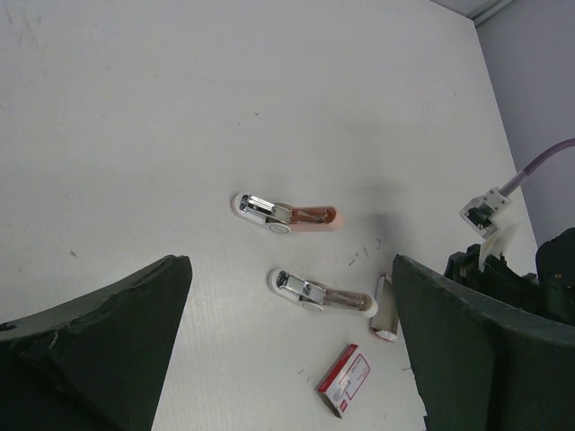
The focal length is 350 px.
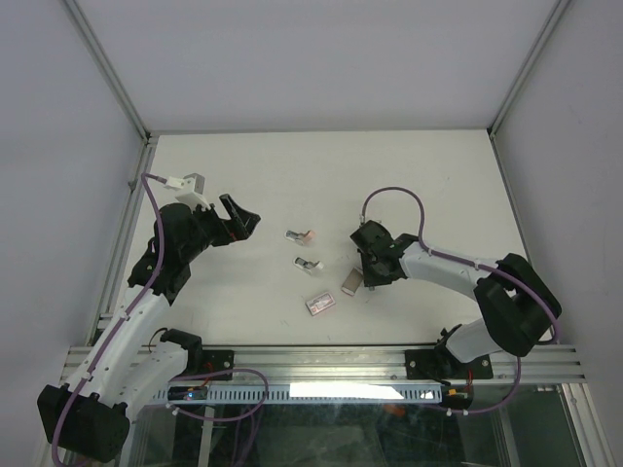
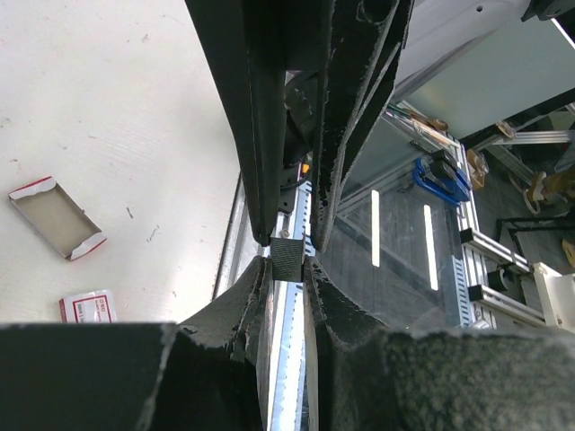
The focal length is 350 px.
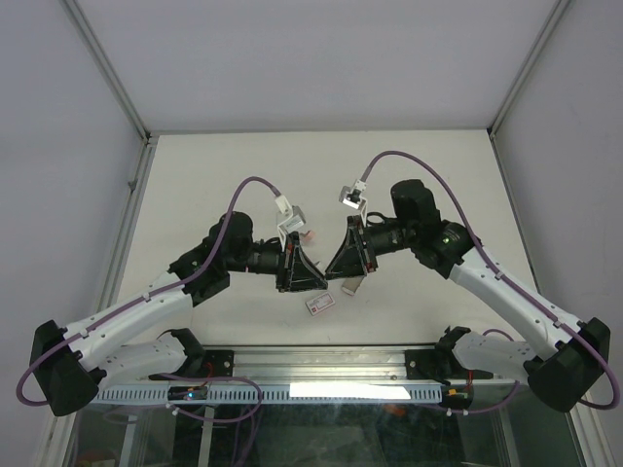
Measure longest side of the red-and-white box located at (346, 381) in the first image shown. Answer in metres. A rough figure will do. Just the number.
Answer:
0.07
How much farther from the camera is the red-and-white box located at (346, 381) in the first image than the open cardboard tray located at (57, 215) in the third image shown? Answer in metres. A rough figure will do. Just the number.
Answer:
0.05
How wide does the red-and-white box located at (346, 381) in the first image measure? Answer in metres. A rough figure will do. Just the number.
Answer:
0.04
